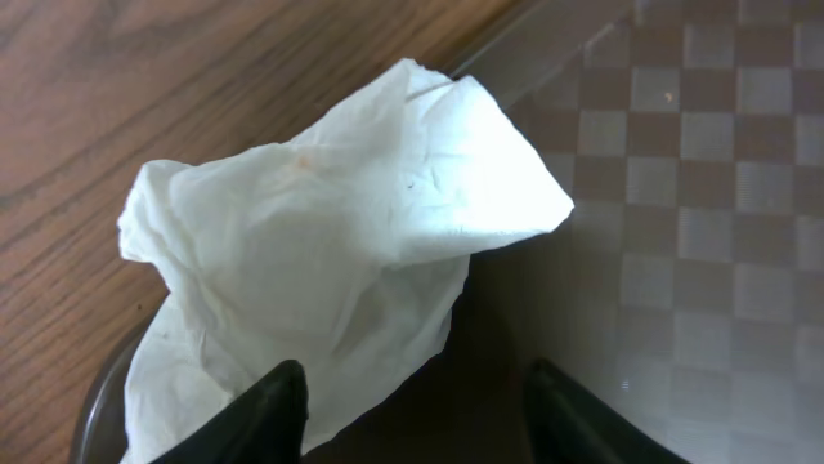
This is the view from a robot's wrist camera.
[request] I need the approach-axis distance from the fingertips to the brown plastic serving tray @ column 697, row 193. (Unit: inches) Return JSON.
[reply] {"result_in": 1.1}
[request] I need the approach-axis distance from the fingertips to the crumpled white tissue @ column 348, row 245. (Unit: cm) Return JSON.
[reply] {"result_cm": 1.2}
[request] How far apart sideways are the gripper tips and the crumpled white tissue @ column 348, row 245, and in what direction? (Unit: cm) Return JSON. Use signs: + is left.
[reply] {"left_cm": 1.4}
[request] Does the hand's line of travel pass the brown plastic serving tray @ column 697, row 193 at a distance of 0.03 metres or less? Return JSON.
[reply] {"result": false}
